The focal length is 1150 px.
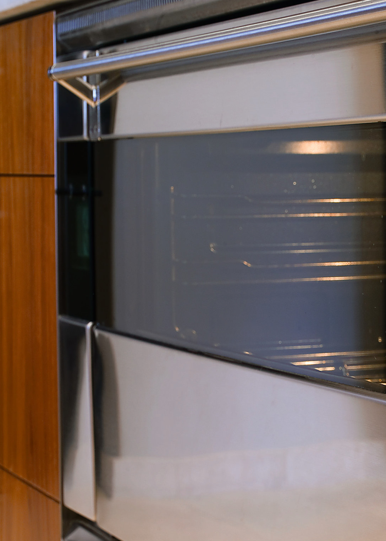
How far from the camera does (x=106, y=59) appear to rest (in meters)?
1.15

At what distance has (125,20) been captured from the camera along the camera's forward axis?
1.22 meters

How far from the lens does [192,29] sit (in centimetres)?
110

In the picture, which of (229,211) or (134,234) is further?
(134,234)

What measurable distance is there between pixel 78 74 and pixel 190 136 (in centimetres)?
18

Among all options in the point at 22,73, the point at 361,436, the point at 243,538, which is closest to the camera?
the point at 361,436

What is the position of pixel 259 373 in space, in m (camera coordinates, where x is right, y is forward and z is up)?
(0.06, 0.98, -0.09)

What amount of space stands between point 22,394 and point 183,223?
46 centimetres

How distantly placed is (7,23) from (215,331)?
0.66 m

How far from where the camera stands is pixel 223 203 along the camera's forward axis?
1.06 m

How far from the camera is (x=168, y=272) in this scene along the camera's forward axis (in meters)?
1.16

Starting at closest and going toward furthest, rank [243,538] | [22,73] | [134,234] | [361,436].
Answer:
[361,436] < [243,538] < [134,234] < [22,73]

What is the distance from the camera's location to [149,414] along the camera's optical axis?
1.17 meters

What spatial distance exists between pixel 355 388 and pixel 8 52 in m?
0.84

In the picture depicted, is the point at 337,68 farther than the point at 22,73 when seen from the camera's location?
No

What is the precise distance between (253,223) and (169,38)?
191 mm

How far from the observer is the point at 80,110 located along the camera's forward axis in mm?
1334

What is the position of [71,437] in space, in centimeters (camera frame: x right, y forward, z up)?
(-14, 135, -20)

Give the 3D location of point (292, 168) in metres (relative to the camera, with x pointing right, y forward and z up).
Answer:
(0.08, 0.95, 0.08)

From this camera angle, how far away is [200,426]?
1.07 meters

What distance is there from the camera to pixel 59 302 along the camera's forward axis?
4.54 feet

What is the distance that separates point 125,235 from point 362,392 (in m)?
0.48
